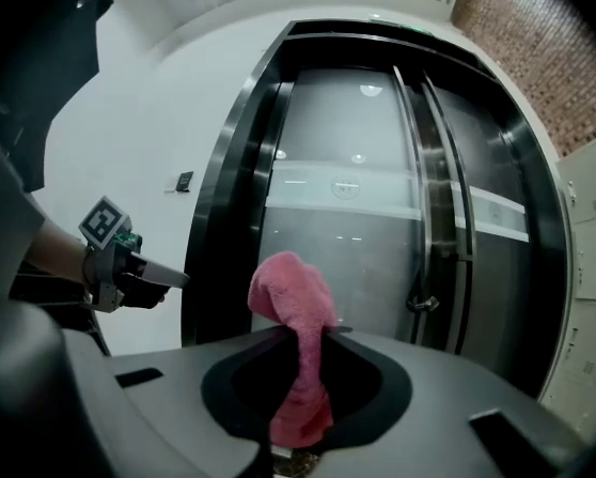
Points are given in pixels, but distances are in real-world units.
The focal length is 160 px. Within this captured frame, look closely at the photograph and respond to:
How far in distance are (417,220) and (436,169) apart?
273 millimetres

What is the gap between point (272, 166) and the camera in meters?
0.759

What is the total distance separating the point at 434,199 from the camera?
0.540 m

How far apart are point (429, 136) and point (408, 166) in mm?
224

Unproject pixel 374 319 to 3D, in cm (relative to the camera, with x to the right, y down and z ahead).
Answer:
(31.0, 33.0, 57.4)

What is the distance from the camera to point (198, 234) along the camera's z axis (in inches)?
20.26

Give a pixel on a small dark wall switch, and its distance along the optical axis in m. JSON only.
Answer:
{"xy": [184, 182], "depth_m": 0.626}

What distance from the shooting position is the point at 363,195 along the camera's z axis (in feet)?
2.127

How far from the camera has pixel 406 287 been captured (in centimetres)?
56.7

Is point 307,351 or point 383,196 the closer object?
point 307,351

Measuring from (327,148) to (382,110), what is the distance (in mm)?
436

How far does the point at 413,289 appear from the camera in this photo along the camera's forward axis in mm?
539

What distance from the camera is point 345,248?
634 mm

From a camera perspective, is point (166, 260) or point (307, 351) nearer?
point (307, 351)

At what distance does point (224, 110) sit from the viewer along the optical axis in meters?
0.657

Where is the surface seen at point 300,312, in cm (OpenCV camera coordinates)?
(0.1, 4.7, 9.7)

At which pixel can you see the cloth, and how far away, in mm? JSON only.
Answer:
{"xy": [294, 327], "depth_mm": 94}

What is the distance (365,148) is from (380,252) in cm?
50.5
